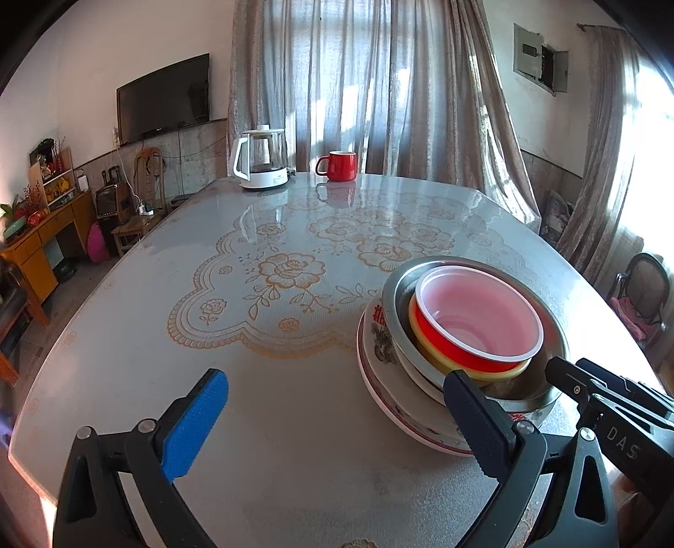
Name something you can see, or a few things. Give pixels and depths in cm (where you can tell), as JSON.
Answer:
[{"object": "chair", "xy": [645, 291]}, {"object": "glass kettle", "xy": [261, 158]}, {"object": "plate", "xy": [367, 380], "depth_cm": 18.1}, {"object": "red mug", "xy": [339, 165], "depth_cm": 68.4}, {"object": "round table", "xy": [295, 422], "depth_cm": 17.9}]

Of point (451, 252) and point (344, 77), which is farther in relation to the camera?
point (344, 77)

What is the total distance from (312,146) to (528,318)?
71.20 inches

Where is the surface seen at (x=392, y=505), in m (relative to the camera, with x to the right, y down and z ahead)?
(0.038, 0.141, 0.128)

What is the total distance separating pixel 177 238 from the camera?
1.366 feet

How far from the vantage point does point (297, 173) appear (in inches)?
31.04

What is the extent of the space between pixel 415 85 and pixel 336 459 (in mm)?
2005

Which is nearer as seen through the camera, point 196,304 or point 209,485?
point 209,485

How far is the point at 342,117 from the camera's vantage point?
4.818 ft

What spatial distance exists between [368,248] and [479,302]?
212 millimetres

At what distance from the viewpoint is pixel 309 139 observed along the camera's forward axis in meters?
1.579

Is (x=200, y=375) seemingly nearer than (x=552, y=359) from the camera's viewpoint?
No

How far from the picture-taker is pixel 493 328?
21.1 cm

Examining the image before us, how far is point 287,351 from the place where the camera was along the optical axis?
9.18 inches

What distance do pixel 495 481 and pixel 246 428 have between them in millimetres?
197

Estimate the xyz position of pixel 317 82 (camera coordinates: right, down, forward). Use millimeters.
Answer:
(-119, -1433, 1320)

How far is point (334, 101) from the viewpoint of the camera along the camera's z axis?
1.421 metres

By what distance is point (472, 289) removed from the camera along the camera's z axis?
21.8 centimetres
